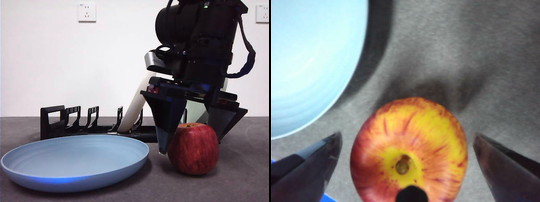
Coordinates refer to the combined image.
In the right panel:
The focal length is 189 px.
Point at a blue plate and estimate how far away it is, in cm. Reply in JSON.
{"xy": [309, 59], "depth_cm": 15.1}
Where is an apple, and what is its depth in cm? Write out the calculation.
Position in the image: (409, 147)
Edges: (351, 149), (467, 149)
Span in the image = 467 - 351 = 116 px
Physical span ≈ 6.3 cm
Depth = focal length · physical span / span in the image = 189 · 6.3 / 116 = 10.3 cm
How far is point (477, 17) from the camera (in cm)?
13.7
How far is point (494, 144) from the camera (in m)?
0.113
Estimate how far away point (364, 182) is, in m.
0.102
